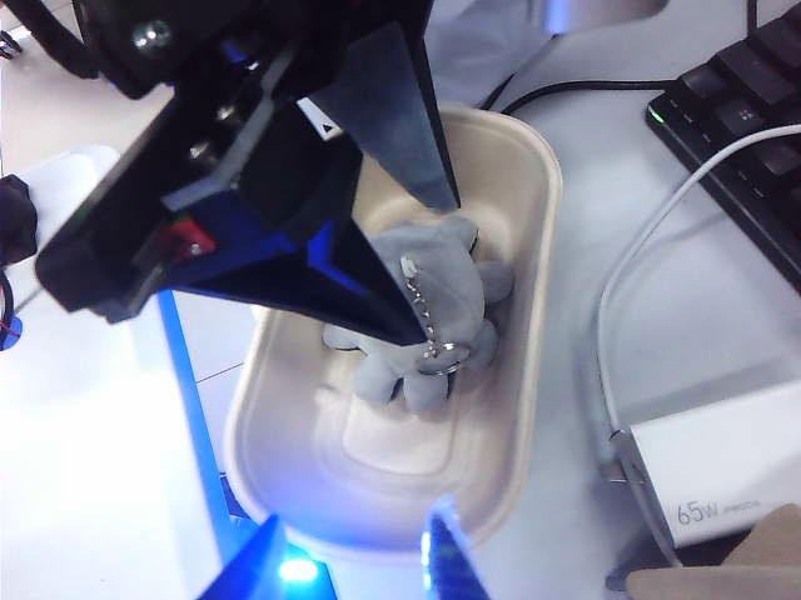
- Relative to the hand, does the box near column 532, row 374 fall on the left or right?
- Right.
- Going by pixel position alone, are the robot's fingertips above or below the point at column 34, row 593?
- Above.
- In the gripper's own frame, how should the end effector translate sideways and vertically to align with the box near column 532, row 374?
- Right 5.1 cm, down 4.8 cm.
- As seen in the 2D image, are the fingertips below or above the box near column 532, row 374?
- Below.
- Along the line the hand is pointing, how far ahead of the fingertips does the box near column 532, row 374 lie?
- 9.8 cm.
